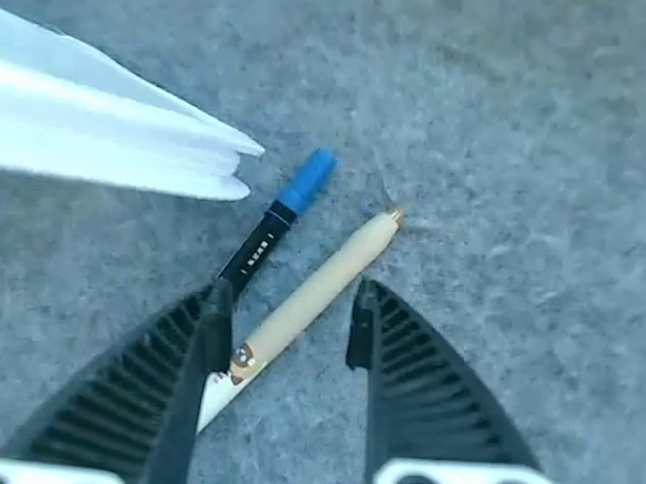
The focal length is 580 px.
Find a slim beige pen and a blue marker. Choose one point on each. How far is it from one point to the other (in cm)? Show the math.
Slim beige pen: pixel (371, 240), depth: about 18.9 cm
Blue marker: pixel (294, 199), depth: about 19.9 cm
Gap in the image plane: about 2.8 cm
Depth gap = 19.9 - 18.9 = 1.0 cm
Distance = sqrt(gap in the image plane^2 + depth gap^2) = sqrt(2.8^2 + 1.0^2) = 3.0 cm
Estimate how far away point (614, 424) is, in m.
0.164
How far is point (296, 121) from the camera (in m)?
0.220
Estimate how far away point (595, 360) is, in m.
0.171
